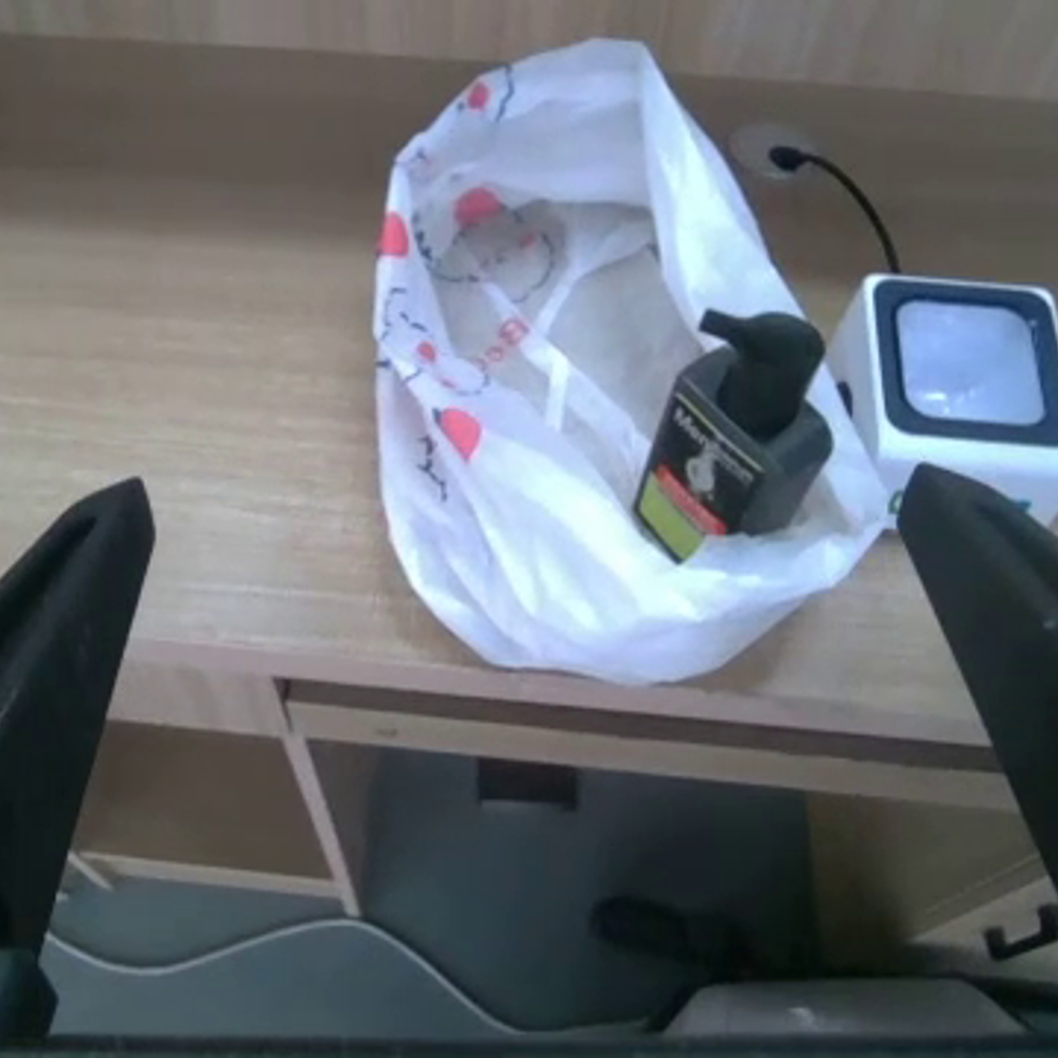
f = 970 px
Set the gripper width for the bottle at (742, 439): how wide is it?
1: 1.5 centimeters 2: 4.0 centimeters 3: 6.5 centimeters 4: 2.4 centimeters
Answer: 3
